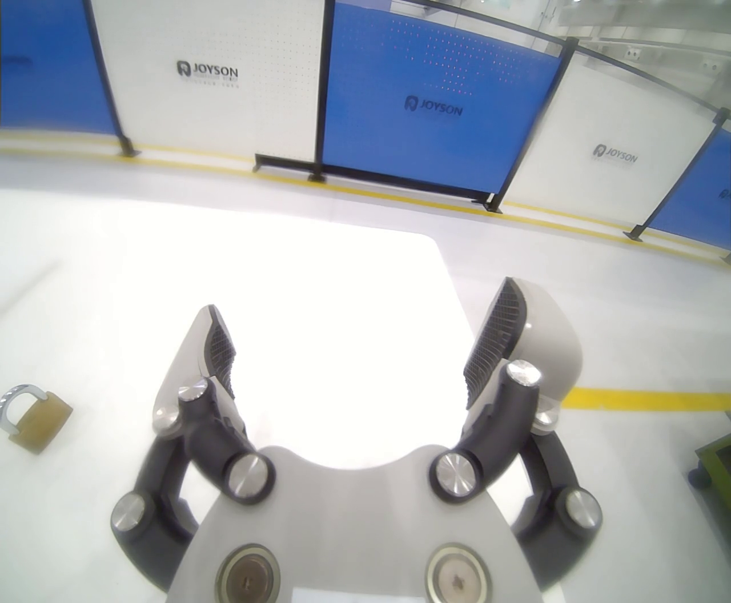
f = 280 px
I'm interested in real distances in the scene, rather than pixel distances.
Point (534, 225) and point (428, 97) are 1.28 m apart.
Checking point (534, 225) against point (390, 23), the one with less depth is point (390, 23).
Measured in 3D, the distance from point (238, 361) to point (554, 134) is 2.48 m.
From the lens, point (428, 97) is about 1.74 m away.
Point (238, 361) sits 0.30 m from the camera.
